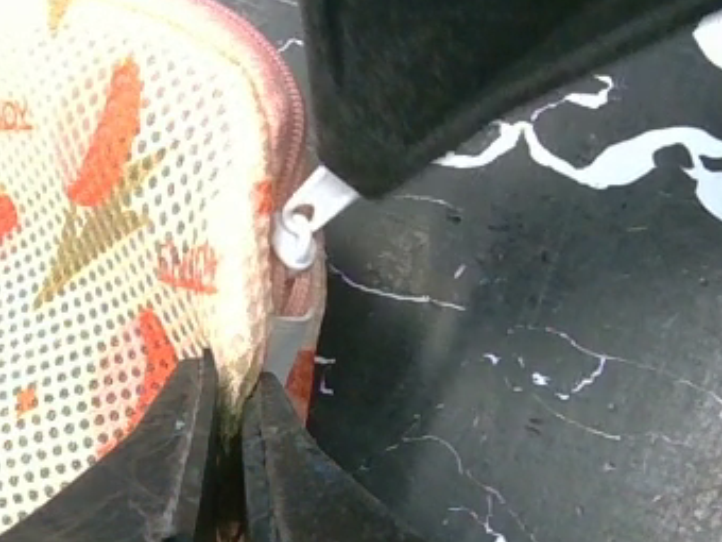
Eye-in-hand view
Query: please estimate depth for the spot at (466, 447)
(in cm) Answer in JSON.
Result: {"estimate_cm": 25.2}
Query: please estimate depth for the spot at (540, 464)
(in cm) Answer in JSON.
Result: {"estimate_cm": 24.9}
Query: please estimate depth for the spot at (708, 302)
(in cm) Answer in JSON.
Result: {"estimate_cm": 25.2}
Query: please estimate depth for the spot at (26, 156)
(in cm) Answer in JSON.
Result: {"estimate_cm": 17.5}
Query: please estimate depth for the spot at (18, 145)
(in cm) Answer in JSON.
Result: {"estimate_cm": 17.6}
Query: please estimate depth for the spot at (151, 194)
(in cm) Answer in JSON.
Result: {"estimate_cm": 15.1}
